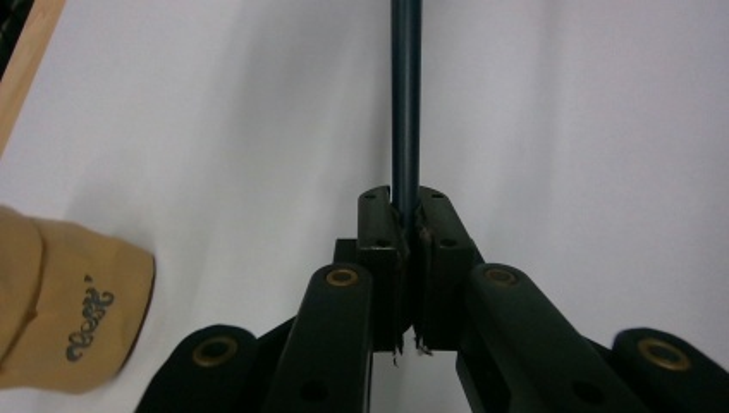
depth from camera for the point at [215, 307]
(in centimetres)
18.7
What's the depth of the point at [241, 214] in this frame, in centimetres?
19.6
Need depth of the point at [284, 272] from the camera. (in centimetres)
17.9
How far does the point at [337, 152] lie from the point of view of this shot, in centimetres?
18.6
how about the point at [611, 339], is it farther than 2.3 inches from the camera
Yes.
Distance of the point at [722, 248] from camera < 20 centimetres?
Yes.
